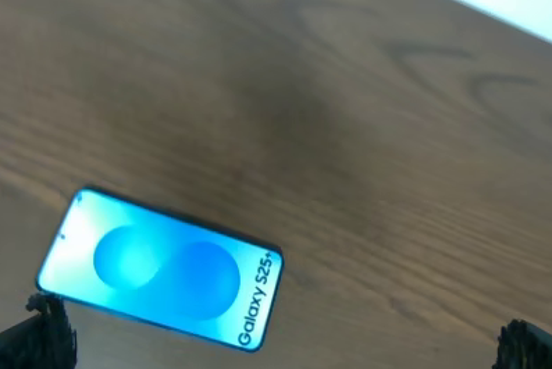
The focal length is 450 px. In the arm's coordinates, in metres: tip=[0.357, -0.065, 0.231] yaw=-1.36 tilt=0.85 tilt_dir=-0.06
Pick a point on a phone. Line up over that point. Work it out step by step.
Phone: at (153, 266)
Where the gripper would land: (181, 350)
Offset right in the picture ≈ -0.025 m
Offset up in the picture ≈ 0.054 m
Picture right, in the arm's axes = (cos(yaw), sin(yaw)) = (cos(-1.36), sin(-1.36)) = (0.209, -0.978)
Picture up, in the arm's axes = (-sin(yaw), cos(yaw)) = (0.978, 0.209)
Move = offset right · picture right + offset up · picture up = -0.025 · (0.209, -0.978) + 0.054 · (0.978, 0.209) = (0.048, 0.036) m
Goal = tip + move = (0.357, -0.065) + (0.048, 0.036) = (0.405, -0.029) m
Distance to move = √(0.048² + 0.036²) = 0.060 m
Already lined up (within 0.02 m)? 0.060 ≥ 0.02, so no
